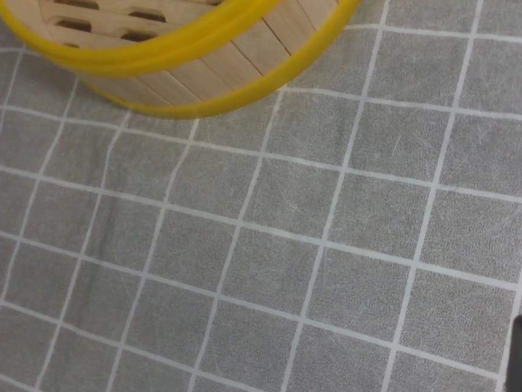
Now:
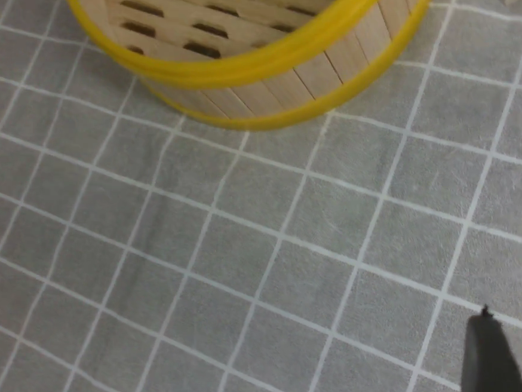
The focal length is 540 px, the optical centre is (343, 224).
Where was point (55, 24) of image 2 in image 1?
out of view
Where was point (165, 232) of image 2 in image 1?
[118, 234]
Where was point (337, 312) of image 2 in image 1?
[306, 297]
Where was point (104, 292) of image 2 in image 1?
[60, 306]
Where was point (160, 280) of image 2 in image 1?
[118, 286]
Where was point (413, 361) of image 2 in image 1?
[390, 338]
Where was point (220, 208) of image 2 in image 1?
[173, 202]
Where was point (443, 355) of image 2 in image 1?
[421, 327]
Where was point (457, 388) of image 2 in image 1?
[439, 360]
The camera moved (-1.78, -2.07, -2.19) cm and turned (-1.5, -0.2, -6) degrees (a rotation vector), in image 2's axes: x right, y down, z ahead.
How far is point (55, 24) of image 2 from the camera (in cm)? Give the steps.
In image 1: out of view, so can't triangulate
Depth by eye: about 40.7 cm
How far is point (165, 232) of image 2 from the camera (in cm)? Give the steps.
In image 1: (118, 234)
Lens distortion: small
Corrected for the turn = (118, 234) rotated by (1.5, 0.2, 6) degrees = (121, 196)
Disparity in x = 121 - 165 = -44 px
Pixels from centre = 121 - 343 = -222 px
Depth = (focal length * move right - pixels from centre * move ahead) / disparity = (540 * (-1.78) - (-222) * (-2.19)) / (-44) = (-961.2 - 486.18) / (-44) = -1447.38 / (-44) = 32.9 cm
